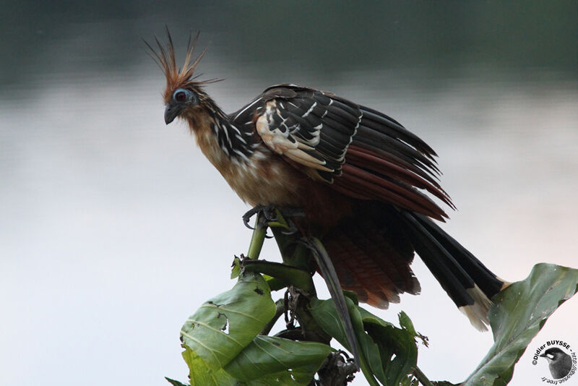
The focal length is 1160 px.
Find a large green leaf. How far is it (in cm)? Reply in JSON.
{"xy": [228, 321], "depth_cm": 140.4}
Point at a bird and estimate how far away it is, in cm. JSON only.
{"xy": [335, 182], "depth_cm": 159.3}
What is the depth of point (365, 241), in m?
1.705
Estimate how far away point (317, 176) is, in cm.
159.9
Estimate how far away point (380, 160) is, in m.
1.586
